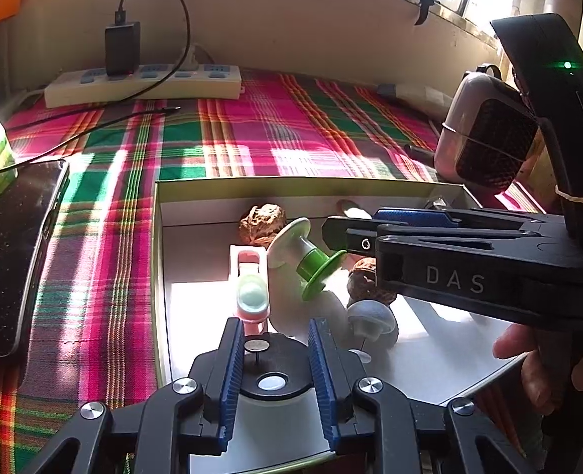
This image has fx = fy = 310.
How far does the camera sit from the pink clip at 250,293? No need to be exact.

14 cm

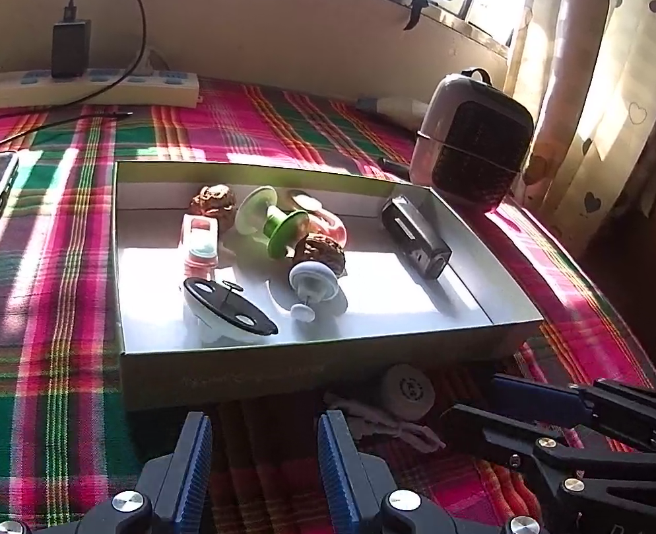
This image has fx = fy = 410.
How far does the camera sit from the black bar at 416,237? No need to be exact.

28 cm

